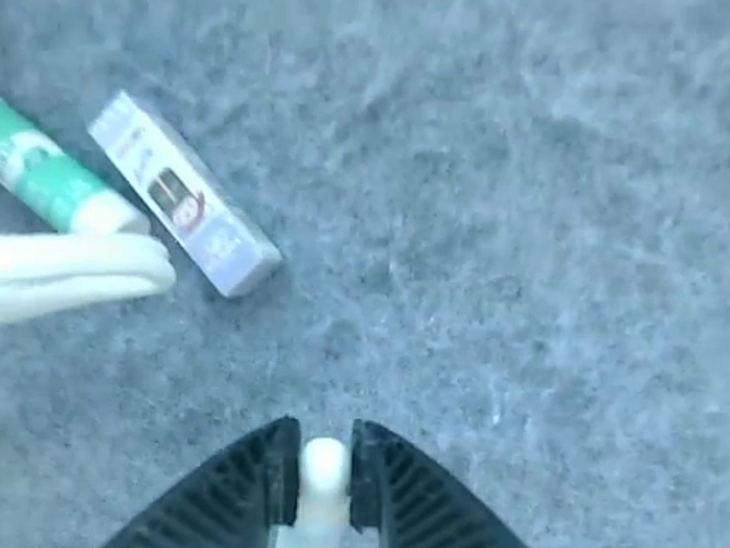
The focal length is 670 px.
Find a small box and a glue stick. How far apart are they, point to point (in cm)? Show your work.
Small box: at (183, 195), depth ≈ 17.9 cm
Glue stick: at (9, 156), depth ≈ 19.2 cm
Difference in the image plane ≈ 5.5 cm
Depth difference = 19.2 - 17.9 = 1.3 cm
Distance = √(difference in the image plane² + depth difference²) = √(5.5² + 1.3²) = 5.7 cm
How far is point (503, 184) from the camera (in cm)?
16.8
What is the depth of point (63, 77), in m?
0.202
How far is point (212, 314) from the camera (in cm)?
19.5
